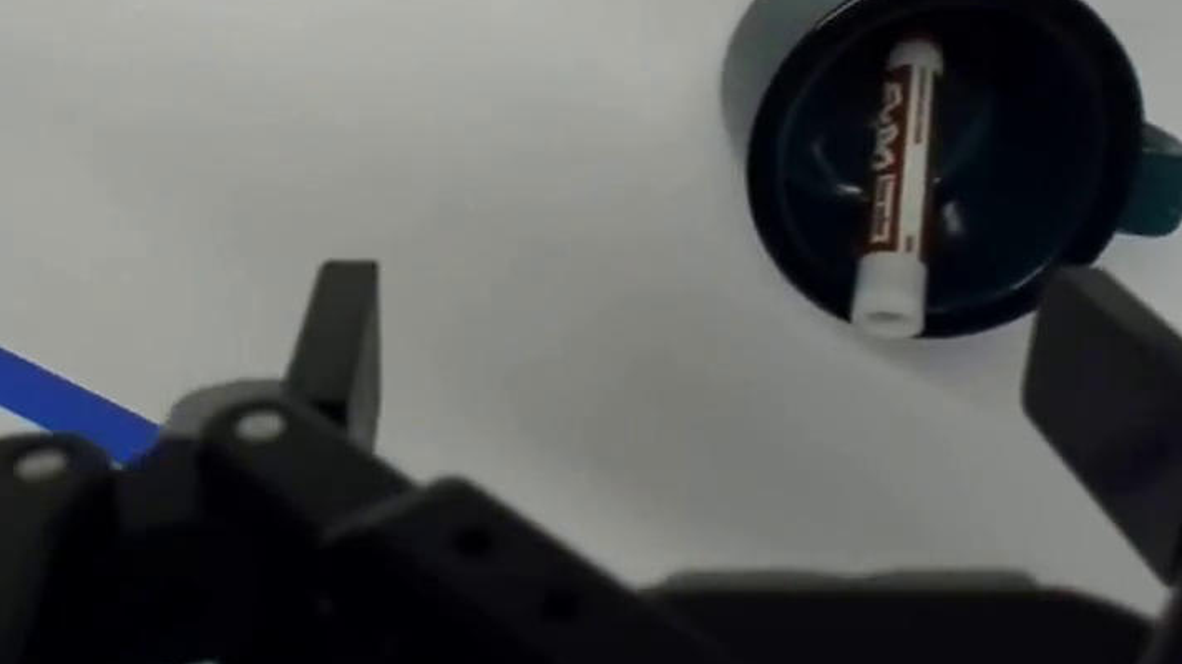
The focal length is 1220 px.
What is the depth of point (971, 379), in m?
0.436
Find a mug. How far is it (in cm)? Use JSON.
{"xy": [1058, 175], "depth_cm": 35.3}
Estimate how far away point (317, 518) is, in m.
0.099
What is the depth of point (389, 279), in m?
0.441
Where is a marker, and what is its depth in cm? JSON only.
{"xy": [897, 244], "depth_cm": 35.5}
